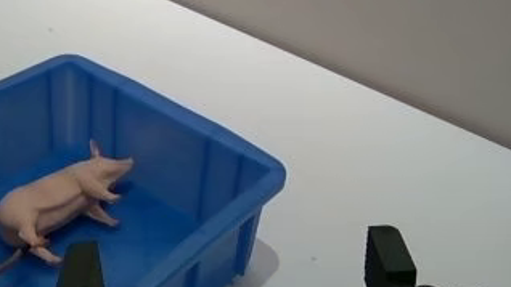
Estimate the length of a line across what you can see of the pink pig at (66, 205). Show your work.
True size ~ 9.1 cm
Edges: (10, 243), (132, 162)
Apparent size = sqrt((132 - 10)**2 + (243 - 162)**2) = 146 px
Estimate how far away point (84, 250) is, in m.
0.17
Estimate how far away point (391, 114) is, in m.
0.54
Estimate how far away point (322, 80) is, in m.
0.57
